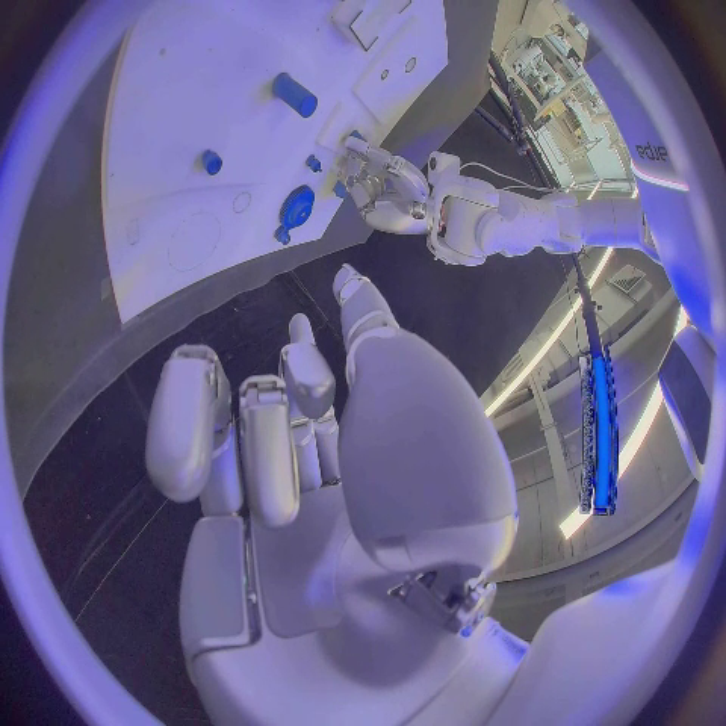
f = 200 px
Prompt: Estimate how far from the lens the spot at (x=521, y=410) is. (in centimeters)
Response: 226.2

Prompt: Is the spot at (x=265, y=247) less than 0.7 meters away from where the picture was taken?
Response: yes

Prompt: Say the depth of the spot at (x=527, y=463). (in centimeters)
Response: 200.8

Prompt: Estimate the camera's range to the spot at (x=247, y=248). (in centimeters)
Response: 24.9

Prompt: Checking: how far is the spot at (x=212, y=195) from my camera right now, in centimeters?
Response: 13.9

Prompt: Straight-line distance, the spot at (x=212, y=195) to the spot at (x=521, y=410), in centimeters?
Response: 329.5

